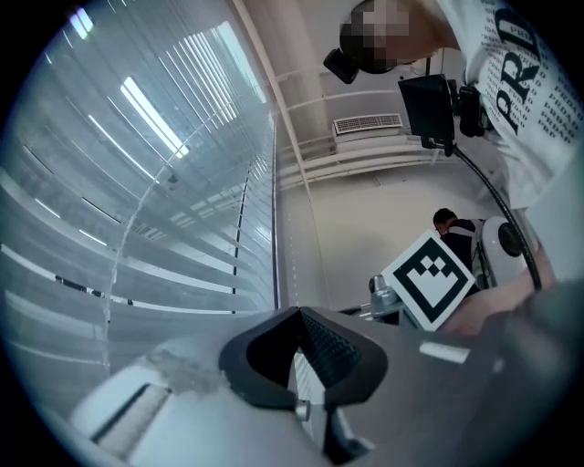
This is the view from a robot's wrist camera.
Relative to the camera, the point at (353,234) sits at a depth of 157 cm.
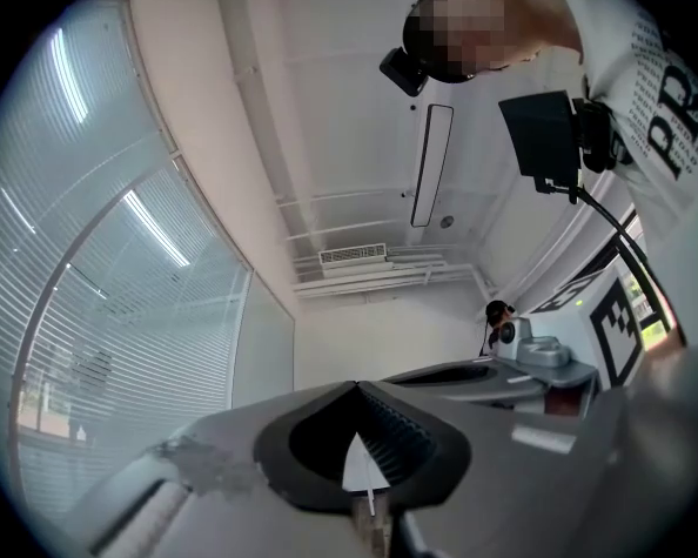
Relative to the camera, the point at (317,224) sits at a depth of 248 cm.
